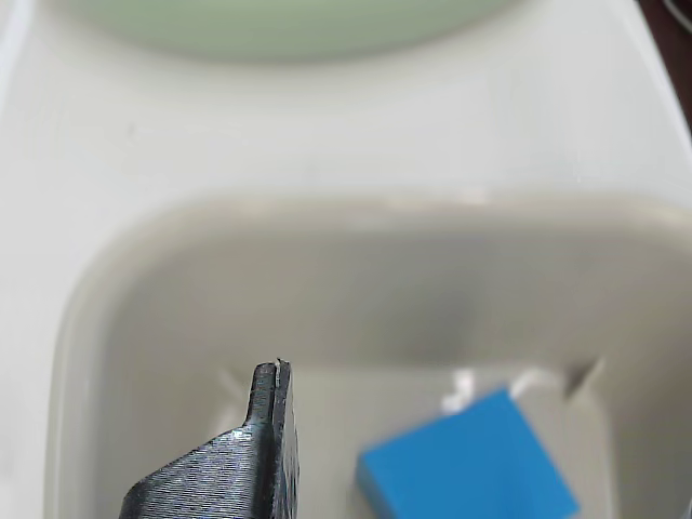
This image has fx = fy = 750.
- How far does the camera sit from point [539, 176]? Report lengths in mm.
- 298 millimetres
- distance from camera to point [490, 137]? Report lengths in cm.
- 31 centimetres
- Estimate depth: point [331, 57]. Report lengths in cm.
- 32 centimetres
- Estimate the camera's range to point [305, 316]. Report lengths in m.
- 0.23 metres
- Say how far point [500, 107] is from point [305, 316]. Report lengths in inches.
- 5 inches
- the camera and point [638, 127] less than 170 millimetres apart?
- No
